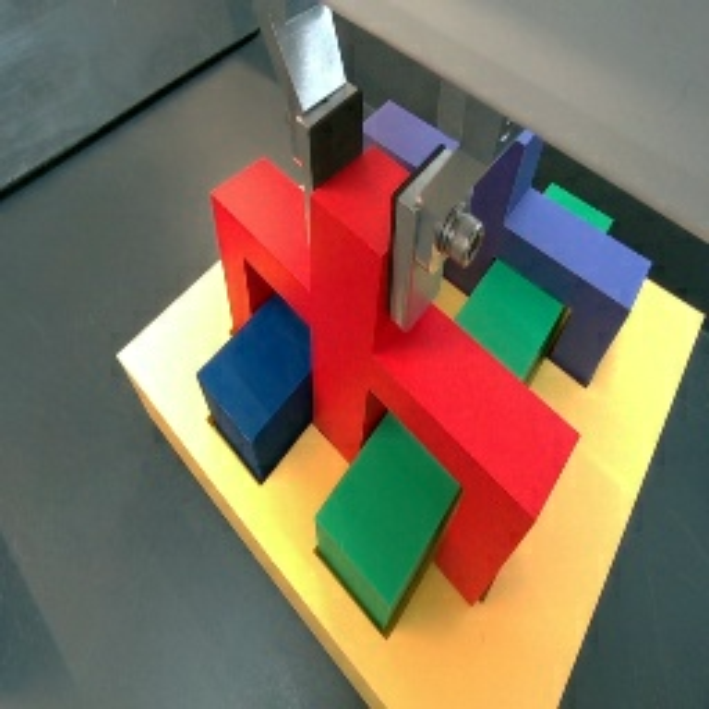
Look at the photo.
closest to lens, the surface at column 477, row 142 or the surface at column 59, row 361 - the surface at column 477, row 142
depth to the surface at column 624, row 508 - 19.1 cm
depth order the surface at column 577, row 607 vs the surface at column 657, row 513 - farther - the surface at column 657, row 513
